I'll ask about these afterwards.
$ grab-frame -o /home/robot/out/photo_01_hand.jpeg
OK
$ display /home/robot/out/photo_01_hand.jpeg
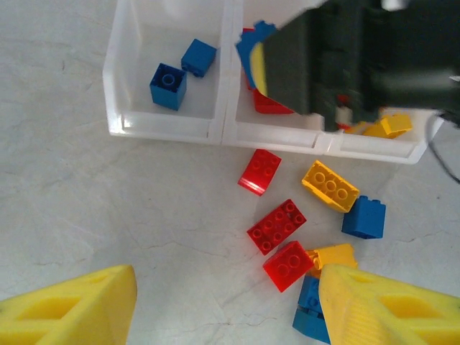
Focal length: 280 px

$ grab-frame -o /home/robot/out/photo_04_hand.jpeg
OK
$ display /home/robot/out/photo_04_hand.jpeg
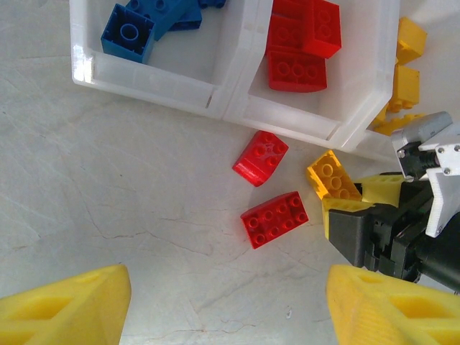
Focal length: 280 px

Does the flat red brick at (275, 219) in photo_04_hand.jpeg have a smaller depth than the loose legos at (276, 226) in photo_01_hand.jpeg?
yes
